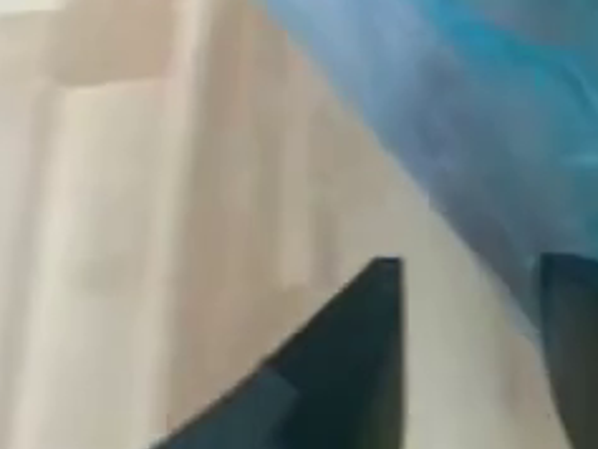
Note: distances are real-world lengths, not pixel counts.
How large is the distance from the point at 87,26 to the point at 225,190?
0.096m

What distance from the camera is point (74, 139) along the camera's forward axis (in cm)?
31.0

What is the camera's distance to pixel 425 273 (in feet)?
0.854

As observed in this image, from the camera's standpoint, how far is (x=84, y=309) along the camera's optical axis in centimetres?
28.7

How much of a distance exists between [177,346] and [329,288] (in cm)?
5.2

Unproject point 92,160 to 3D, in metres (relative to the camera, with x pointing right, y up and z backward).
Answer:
(-0.074, 0.024, -0.305)

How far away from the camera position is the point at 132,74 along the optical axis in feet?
1.025

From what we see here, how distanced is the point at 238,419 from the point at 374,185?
8.26 inches

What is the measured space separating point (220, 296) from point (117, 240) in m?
0.044

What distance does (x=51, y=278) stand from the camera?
294mm

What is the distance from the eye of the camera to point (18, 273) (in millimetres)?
298

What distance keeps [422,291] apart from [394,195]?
34 millimetres

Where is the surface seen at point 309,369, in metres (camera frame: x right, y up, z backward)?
(0.001, -0.013, -0.076)

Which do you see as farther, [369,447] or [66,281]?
[66,281]

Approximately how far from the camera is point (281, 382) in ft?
0.243

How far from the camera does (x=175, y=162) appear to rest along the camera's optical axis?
0.972 feet

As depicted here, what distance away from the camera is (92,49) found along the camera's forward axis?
321 mm

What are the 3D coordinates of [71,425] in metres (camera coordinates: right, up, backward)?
(-0.071, -0.063, -0.275)

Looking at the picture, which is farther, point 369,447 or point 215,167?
point 215,167

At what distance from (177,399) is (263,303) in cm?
3.9
